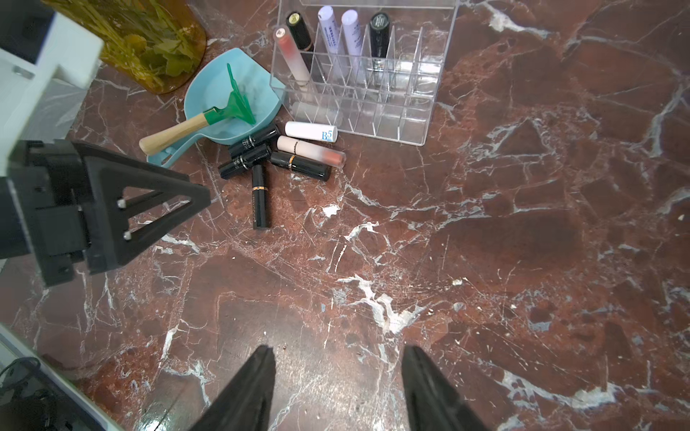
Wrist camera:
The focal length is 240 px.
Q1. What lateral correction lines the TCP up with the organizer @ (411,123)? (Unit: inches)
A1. 3.5 inches right

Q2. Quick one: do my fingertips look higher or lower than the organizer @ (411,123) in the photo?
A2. lower

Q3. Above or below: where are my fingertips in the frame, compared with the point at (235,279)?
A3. below

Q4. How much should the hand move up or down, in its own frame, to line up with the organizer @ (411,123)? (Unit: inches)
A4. 2.0 inches up

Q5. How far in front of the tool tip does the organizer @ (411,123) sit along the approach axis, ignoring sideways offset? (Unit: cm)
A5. 24.9 centimetres

